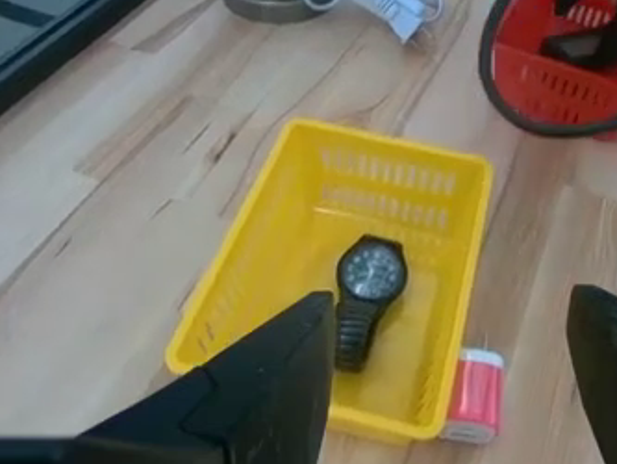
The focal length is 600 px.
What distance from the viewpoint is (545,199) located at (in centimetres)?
36.0

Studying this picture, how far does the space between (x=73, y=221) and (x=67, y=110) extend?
99 millimetres

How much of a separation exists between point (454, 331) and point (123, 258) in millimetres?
193

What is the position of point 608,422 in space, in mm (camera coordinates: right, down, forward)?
(45, 29, 85)

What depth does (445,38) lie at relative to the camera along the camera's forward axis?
467 millimetres

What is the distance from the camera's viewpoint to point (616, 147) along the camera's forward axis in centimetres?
38.6

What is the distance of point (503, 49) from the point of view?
14.50 inches

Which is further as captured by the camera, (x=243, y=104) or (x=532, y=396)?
(x=243, y=104)

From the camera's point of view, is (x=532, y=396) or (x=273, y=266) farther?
(x=273, y=266)

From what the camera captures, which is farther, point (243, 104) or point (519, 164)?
point (243, 104)

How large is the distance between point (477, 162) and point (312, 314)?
0.235 m

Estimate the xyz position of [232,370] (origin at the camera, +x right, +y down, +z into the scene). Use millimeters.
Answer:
(-9, 17, 75)

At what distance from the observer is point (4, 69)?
0.433 meters

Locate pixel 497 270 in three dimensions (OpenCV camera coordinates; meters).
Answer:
(0.108, 0.022, 0.332)

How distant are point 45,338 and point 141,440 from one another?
0.946 ft

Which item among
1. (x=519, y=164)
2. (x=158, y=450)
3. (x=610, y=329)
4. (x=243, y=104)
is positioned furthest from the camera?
(x=243, y=104)

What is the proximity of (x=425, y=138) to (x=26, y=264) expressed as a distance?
0.811 ft

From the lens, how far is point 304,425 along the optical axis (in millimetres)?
84

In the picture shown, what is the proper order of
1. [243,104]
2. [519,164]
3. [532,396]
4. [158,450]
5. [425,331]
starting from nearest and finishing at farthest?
[158,450]
[532,396]
[425,331]
[519,164]
[243,104]

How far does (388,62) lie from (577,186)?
0.565 feet

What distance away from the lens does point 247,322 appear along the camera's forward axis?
30.8cm

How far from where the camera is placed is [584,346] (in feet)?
0.306

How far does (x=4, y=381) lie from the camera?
310 mm
